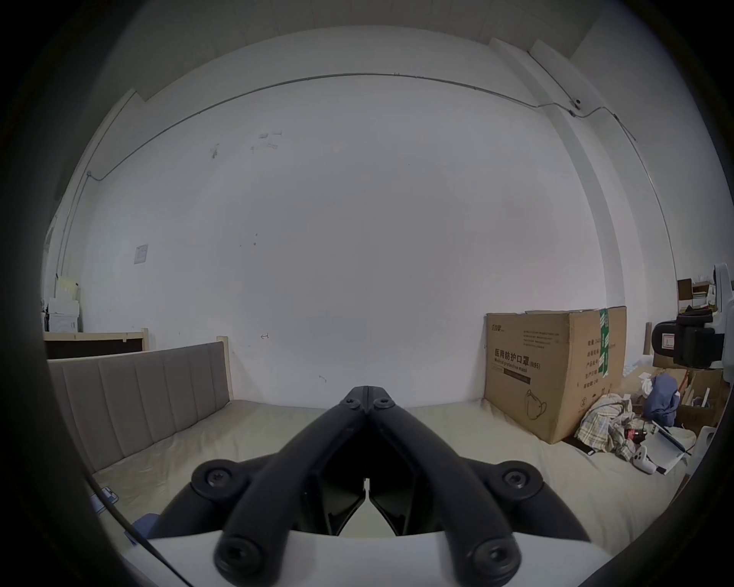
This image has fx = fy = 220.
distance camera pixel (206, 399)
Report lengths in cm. 81.2 centimetres
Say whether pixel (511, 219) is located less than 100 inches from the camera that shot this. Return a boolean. True
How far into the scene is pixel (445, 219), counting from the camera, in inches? 46.0 inches
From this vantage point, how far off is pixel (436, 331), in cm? 111.7 centimetres
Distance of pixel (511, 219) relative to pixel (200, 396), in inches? 80.7 inches
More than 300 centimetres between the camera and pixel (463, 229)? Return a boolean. False
